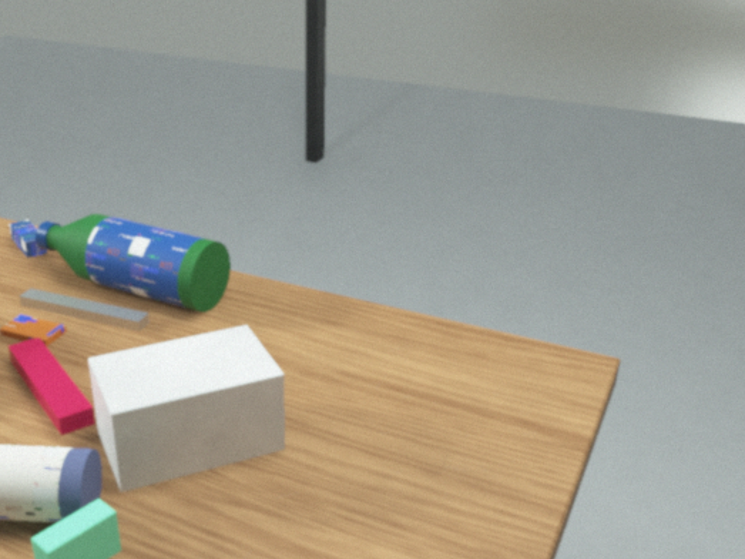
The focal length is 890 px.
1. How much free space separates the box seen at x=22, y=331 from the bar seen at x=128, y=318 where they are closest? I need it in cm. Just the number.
2.6
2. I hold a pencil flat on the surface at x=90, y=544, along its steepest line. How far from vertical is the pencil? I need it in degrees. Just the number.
0
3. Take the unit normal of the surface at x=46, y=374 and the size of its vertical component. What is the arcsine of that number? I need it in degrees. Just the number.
90
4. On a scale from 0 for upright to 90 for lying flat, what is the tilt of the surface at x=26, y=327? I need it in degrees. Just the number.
88
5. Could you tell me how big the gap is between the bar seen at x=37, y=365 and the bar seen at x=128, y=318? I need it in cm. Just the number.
6.7
